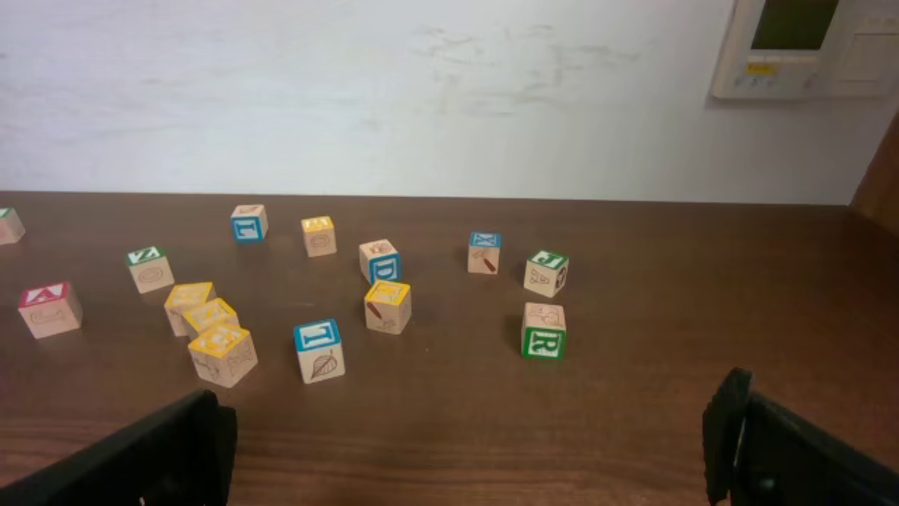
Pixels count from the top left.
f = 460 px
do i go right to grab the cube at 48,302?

no

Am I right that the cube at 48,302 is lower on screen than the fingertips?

no

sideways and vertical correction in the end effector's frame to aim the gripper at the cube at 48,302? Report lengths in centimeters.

left: 31.7cm and down: 11.4cm

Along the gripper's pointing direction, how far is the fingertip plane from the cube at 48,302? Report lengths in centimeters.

23.4cm

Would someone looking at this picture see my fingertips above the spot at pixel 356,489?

yes

